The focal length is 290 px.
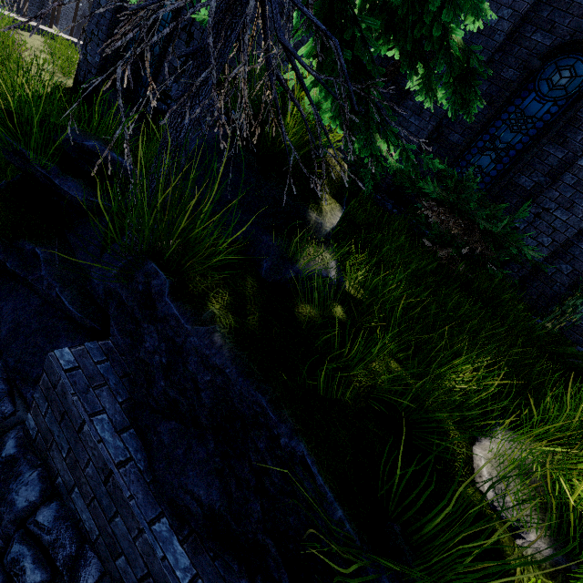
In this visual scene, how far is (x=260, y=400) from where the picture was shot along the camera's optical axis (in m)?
1.65

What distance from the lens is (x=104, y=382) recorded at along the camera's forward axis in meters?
2.09

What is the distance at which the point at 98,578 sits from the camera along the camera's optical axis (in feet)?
6.29

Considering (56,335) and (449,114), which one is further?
(449,114)

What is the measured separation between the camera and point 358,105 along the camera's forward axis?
2512mm

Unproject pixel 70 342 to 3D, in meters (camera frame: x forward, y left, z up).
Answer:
(2.94, 2.23, -0.52)

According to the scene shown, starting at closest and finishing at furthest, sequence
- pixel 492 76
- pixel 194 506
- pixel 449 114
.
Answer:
pixel 194 506
pixel 449 114
pixel 492 76

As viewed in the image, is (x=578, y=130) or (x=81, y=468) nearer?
(x=81, y=468)

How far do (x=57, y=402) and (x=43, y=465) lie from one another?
0.74 m

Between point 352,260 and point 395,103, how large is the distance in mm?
6042

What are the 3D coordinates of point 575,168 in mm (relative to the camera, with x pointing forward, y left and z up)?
(5883, -5727, 2473)

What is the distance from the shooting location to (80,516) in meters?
2.05

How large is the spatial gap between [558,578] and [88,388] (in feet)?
10.4

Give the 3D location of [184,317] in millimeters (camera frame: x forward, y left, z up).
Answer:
(1867, 686, -166)

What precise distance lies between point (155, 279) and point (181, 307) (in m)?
0.28

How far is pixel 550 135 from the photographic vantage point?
6.09 m

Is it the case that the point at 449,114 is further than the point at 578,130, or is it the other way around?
the point at 578,130

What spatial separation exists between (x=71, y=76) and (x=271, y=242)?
41.4ft

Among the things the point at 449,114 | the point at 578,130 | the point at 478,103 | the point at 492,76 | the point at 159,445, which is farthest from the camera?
the point at 492,76

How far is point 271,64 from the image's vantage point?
2389 millimetres

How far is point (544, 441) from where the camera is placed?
215 centimetres

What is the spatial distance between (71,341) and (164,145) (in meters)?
2.14

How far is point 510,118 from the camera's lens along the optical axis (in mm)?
6496
